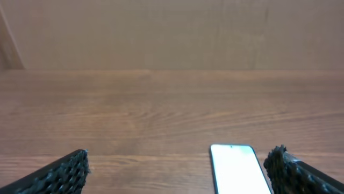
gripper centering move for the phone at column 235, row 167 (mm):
right: 100, then down: 148
